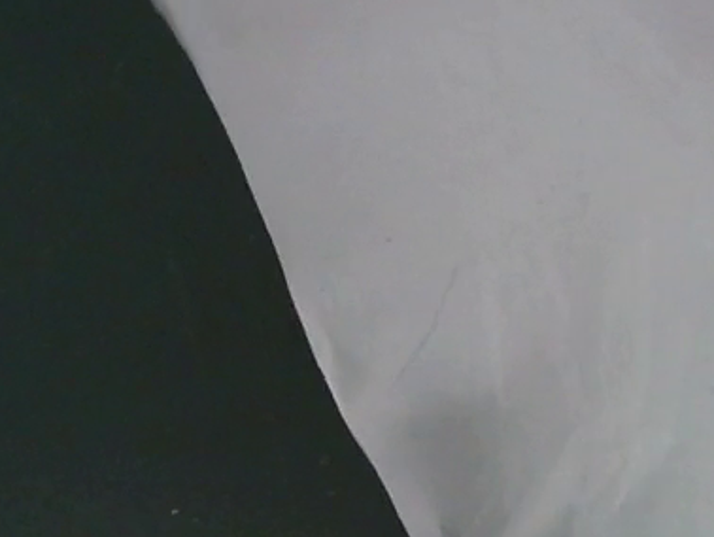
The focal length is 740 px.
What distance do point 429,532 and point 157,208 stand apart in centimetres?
17.1

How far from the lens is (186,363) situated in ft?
0.94

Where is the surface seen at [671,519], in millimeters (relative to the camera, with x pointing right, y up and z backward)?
(100, -79, -220)

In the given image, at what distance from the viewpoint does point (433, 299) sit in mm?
267

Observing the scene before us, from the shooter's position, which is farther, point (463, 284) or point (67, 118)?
point (67, 118)

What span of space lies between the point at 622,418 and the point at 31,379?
22.4 cm

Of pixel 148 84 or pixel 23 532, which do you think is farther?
pixel 148 84

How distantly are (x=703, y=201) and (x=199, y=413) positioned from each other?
19.9cm

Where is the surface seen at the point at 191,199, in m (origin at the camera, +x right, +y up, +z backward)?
(-0.066, 0.027, -0.313)

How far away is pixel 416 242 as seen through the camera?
0.912 feet

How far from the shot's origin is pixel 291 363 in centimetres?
27.4

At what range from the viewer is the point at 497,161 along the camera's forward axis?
0.926ft

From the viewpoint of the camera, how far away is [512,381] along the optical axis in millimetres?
248

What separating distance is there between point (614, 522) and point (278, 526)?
113 millimetres

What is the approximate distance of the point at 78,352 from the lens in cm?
29.9

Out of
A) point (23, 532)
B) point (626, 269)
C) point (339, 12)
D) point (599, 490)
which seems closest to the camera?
point (599, 490)

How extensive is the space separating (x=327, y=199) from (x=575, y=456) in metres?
0.14

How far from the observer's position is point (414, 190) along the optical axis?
0.29 meters

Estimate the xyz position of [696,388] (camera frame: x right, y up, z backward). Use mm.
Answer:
(112, -40, -232)

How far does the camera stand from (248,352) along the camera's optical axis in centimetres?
28.0

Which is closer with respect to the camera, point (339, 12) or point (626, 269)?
point (626, 269)

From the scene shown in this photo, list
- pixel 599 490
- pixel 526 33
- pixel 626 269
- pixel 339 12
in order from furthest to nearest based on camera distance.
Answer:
pixel 339 12 > pixel 526 33 > pixel 626 269 > pixel 599 490

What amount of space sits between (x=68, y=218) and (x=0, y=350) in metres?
0.06
